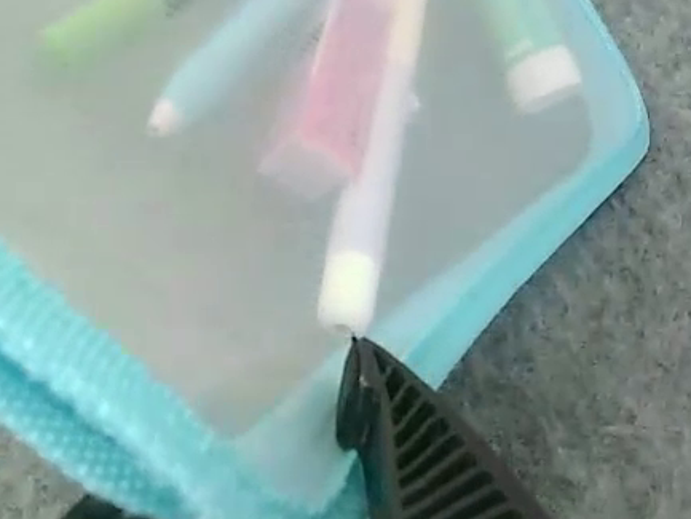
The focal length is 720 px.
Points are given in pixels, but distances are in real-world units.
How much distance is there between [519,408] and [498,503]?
12.4 cm

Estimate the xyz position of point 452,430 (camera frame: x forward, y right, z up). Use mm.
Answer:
(96, 14, -23)

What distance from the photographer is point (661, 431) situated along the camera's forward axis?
208 mm

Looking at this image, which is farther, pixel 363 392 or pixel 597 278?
pixel 597 278

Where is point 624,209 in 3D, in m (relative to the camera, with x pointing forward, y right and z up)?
(0.222, 0.087, 0.015)

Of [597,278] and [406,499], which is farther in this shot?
[597,278]

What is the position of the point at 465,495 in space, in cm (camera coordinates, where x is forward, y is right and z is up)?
(8.4, 1.4, -2.8)

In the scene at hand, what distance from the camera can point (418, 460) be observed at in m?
0.091

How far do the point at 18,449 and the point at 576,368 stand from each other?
5.93 inches

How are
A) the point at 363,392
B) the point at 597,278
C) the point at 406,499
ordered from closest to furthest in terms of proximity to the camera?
1. the point at 406,499
2. the point at 363,392
3. the point at 597,278

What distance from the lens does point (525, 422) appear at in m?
0.201

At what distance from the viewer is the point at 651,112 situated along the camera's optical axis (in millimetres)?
230

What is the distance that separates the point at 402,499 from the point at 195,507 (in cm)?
2.4

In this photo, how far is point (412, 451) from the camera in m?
0.094

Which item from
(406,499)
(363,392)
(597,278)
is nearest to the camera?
(406,499)

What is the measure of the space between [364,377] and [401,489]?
2.3 centimetres

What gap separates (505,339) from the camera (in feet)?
0.674

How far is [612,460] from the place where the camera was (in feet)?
0.667

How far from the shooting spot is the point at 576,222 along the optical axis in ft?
0.660

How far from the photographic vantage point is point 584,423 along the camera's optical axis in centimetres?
20.4
